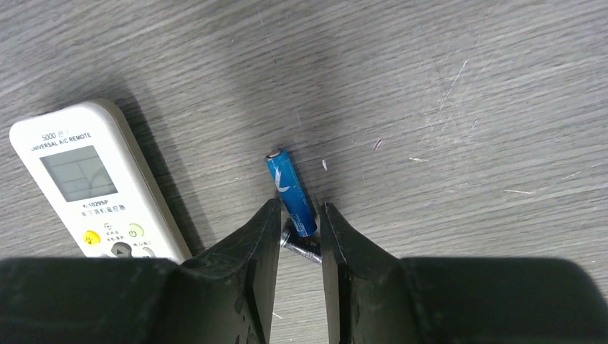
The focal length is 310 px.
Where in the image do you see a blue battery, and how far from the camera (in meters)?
(291, 189), 0.141 meters

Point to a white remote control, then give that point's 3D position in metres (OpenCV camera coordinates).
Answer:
(100,185), at (-0.090, 0.006, 0.134)

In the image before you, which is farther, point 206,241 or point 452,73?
point 206,241

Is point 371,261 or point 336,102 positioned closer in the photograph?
point 371,261

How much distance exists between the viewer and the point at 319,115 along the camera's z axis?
0.133 meters

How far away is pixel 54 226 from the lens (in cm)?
17.9

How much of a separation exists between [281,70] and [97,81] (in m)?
0.085

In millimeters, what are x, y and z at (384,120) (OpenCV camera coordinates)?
(33, -22, 131)

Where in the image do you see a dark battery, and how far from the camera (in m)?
(304, 248), 0.153 m

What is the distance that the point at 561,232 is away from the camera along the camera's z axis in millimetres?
142

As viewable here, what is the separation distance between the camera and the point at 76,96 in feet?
0.468

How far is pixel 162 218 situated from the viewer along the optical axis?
0.143 metres

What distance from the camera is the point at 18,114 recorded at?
151 mm

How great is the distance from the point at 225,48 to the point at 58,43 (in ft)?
0.247

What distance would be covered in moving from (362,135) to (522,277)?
105 millimetres

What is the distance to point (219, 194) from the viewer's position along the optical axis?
6.14 inches

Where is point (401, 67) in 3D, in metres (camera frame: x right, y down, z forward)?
(0.038, -0.042, 0.121)

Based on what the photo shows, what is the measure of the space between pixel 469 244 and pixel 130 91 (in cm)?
17.5

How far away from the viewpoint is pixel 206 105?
13.7 cm

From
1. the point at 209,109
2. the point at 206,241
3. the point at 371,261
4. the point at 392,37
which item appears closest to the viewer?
the point at 371,261
